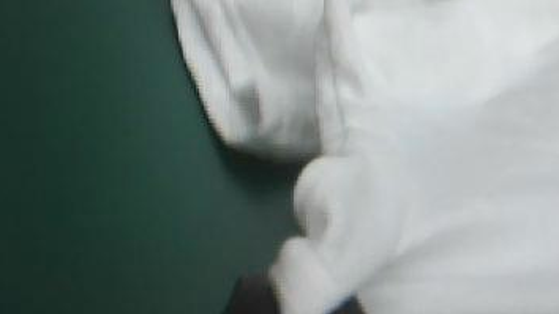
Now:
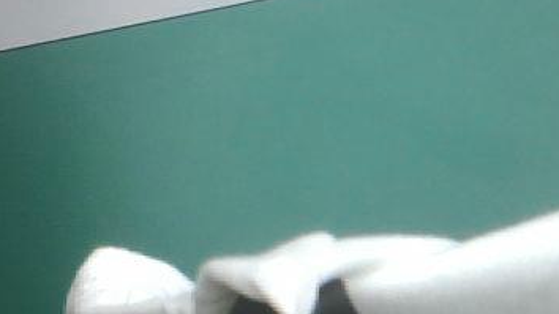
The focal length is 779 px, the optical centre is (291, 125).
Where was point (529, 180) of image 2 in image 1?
out of view
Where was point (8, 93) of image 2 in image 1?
[10, 15]
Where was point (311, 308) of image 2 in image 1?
on the gripper
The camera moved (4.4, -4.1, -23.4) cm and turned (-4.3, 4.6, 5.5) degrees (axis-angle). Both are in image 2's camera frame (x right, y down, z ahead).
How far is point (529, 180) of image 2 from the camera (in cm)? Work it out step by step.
In image 1: out of view, so can't triangulate
Estimated depth ≈ 56.8 cm
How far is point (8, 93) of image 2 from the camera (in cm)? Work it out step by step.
In image 1: (10, 15)
Lens distortion: small
Corrected for the turn = (10, 15) rotated by (4.3, -4.6, -5.5) degrees = (-80, -18)
Disparity in y = -18 - 93 = -111 px
Pixels from centre = -18 - 125 = -143 px
Depth = (focal length × move down - pixels from centre × move ahead) / disparity = (779 × (-4.1) - (-143) × (-23.4)) / (-111) = (-3193.9 - 3346.2) / (-111) = -6540.1 / (-111) = 58.9 cm
